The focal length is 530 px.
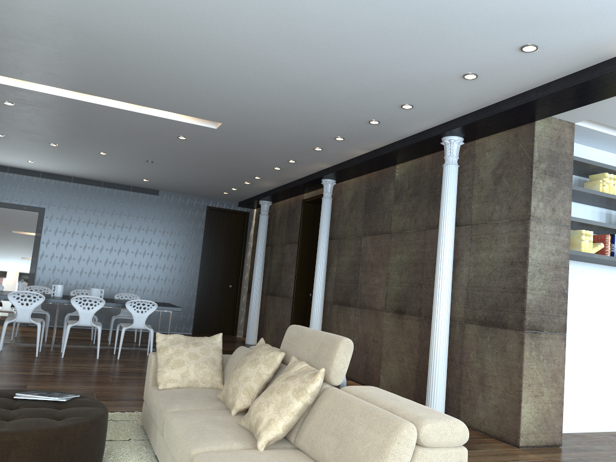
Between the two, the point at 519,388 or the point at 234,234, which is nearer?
the point at 519,388

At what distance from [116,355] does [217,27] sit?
541 cm

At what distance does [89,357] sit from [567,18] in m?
6.76

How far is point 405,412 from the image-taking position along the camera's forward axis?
234 cm

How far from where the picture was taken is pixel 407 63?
415 cm

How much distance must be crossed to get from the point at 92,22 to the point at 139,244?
7.70m

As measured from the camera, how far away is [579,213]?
5.63 m

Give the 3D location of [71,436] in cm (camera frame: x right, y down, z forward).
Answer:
(-125, 109, 283)

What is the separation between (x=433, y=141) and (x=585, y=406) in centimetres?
316

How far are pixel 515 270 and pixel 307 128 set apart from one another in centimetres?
271

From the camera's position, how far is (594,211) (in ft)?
18.8

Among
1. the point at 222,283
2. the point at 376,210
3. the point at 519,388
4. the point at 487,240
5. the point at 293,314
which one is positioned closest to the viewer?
the point at 519,388

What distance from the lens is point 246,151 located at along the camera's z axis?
740 cm

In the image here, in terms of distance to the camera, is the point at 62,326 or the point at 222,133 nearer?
the point at 222,133

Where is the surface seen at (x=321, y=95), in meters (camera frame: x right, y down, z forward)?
(0.13, -1.27, 5.01)

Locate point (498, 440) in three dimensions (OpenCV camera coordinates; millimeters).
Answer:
(1714, 1888, 4803)

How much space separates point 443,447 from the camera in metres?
2.23

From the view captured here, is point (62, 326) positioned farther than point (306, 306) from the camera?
Yes

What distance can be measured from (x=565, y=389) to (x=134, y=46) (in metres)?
5.17

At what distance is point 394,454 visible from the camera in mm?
2109

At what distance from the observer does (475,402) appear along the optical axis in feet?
16.8

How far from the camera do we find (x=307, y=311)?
9502mm

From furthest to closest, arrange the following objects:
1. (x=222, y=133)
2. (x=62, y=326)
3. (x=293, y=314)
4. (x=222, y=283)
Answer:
1. (x=222, y=283)
2. (x=62, y=326)
3. (x=293, y=314)
4. (x=222, y=133)
